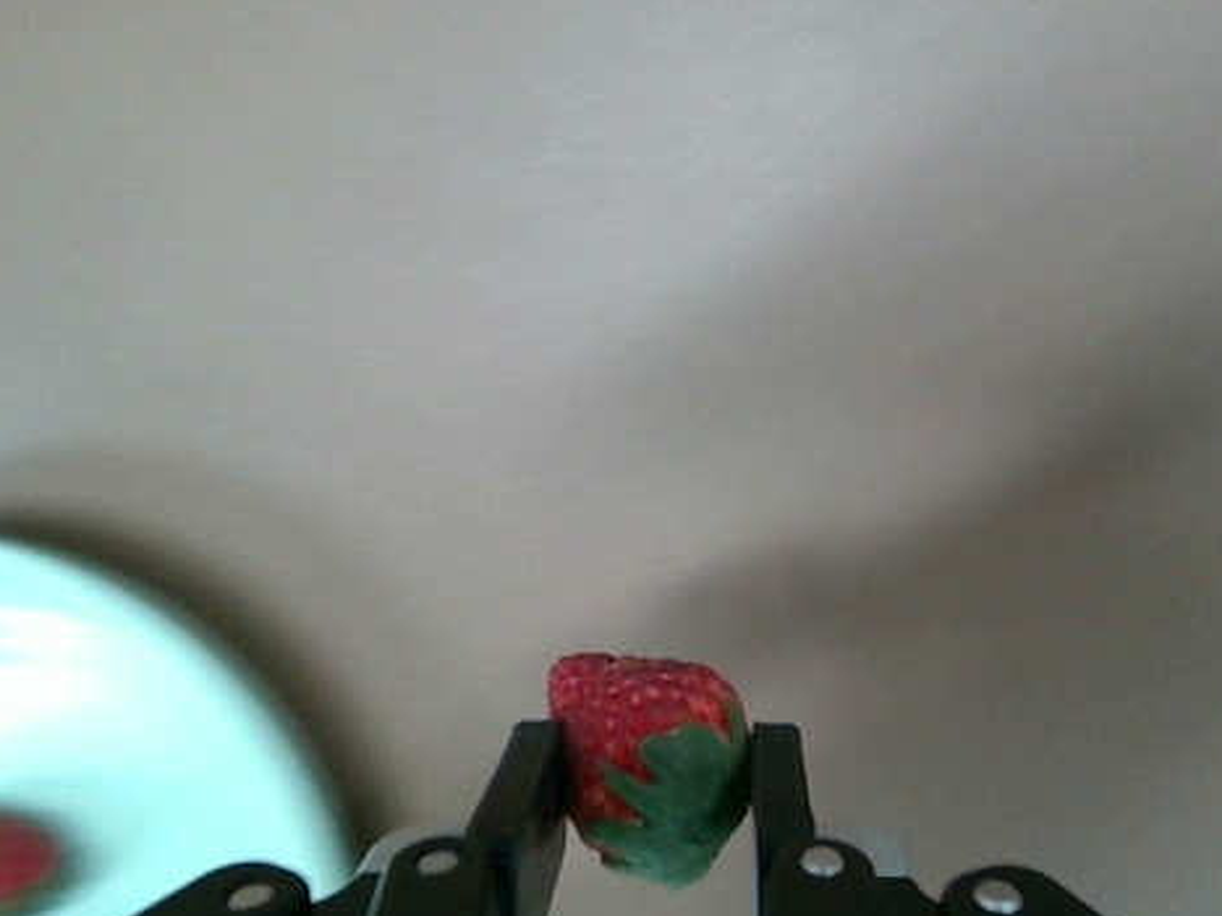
Question: If a marble started at the pale mint-green plate at (37, 687) and rolled straight toward the right edge of the photo, would it cross the photo's centre line?
Answer: yes

Question: Pulling the pale mint-green plate at (37, 687) toward the side edge of the photo it's closest to: left or right?
Answer: left

